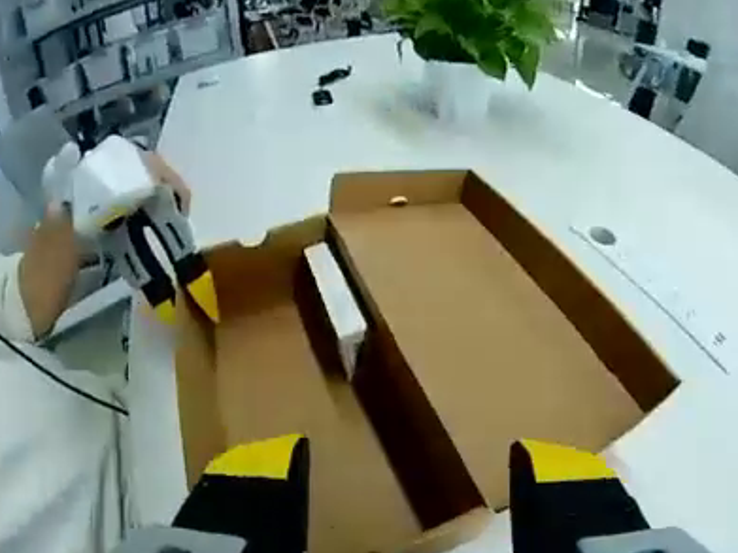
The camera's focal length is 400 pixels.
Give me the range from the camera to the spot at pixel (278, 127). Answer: 80.8 cm
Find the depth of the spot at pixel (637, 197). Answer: 54.7 cm
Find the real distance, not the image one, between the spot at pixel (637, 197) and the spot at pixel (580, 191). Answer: 11.1 cm
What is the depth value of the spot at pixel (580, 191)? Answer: 56.1 cm
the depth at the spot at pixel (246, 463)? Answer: 9.3 cm
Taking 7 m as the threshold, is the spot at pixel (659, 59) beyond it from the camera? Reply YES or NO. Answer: NO
